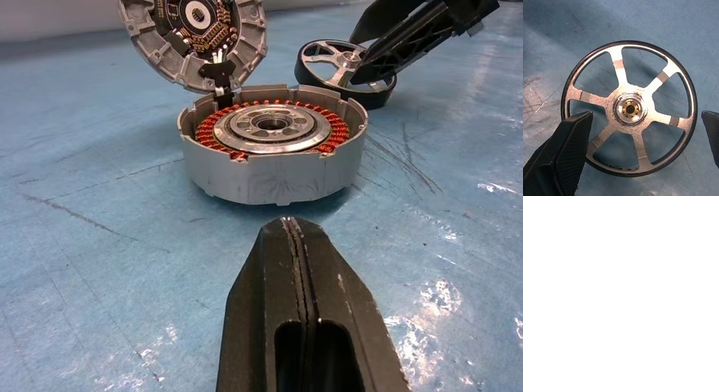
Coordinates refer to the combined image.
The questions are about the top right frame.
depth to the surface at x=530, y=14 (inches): 5.6
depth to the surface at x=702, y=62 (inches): 6.1
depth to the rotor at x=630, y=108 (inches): 3.7
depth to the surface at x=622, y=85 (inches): 3.8
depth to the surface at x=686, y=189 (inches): 4.8
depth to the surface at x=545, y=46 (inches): 5.4
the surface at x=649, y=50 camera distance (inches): 4.1
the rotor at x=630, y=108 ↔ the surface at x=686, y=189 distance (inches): 3.3
